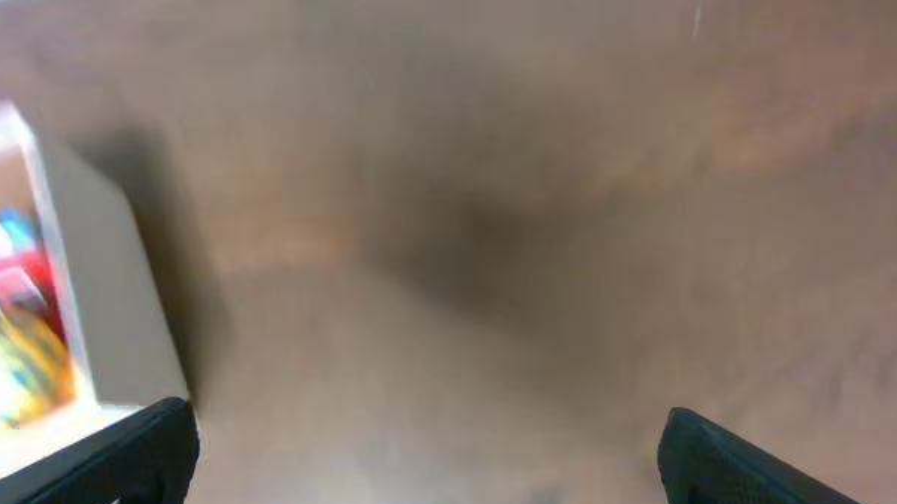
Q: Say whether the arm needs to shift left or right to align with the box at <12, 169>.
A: left
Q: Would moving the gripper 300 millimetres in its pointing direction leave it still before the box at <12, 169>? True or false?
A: false
